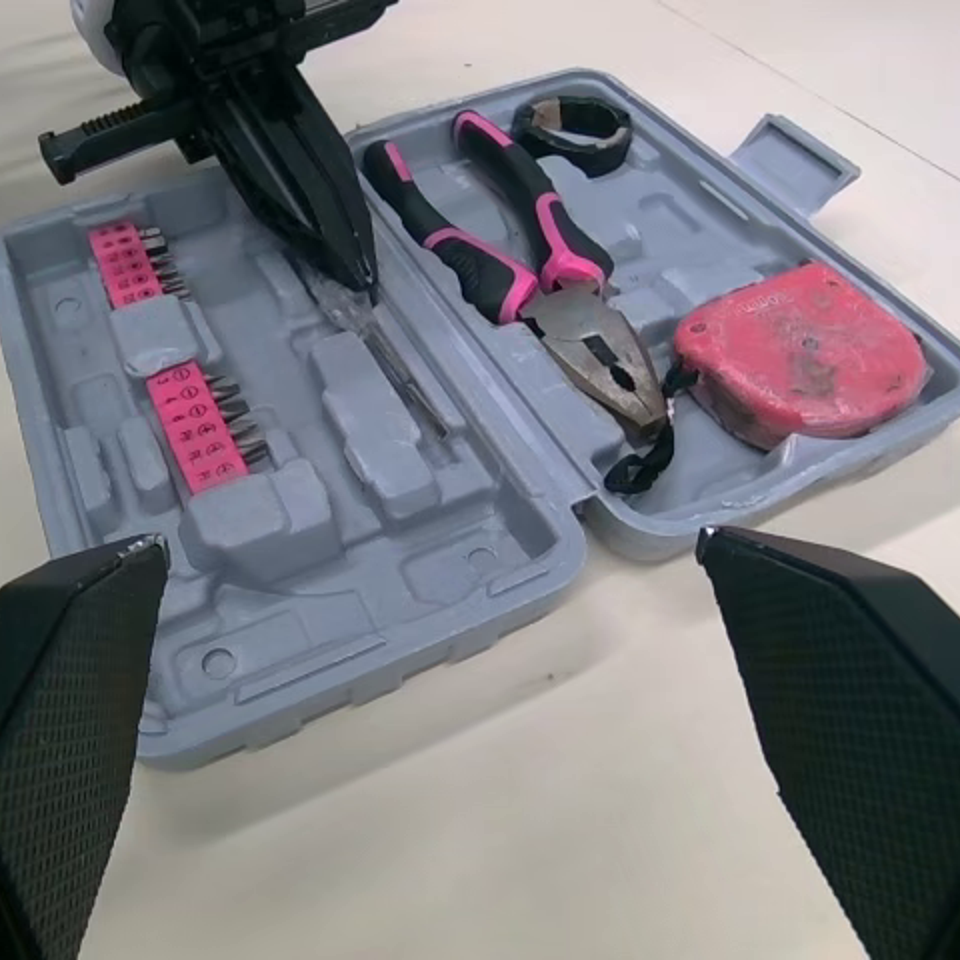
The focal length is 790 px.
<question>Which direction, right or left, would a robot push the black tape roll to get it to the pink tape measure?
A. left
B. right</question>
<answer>B.</answer>
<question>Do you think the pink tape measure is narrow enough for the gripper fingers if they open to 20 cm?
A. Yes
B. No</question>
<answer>A.</answer>
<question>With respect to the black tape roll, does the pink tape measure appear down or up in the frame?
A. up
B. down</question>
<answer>B.</answer>
